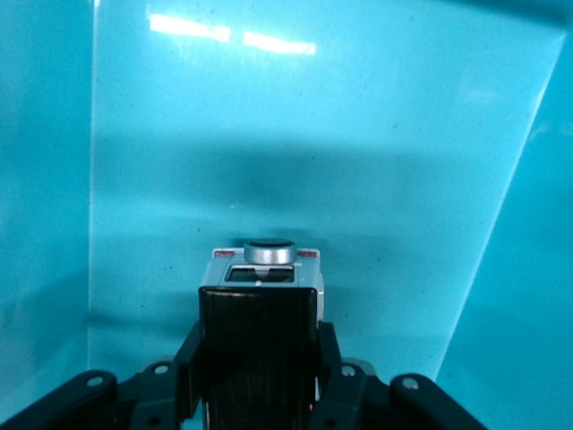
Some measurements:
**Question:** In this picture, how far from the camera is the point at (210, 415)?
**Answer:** 0.130 m

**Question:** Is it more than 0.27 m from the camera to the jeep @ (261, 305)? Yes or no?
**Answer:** no

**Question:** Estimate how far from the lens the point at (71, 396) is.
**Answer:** 0.102 m

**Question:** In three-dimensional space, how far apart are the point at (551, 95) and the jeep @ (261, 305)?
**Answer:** 0.174 m

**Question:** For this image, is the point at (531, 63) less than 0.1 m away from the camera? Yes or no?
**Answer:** no

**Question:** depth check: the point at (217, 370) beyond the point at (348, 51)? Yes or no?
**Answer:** no

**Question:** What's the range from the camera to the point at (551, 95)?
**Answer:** 0.170 m

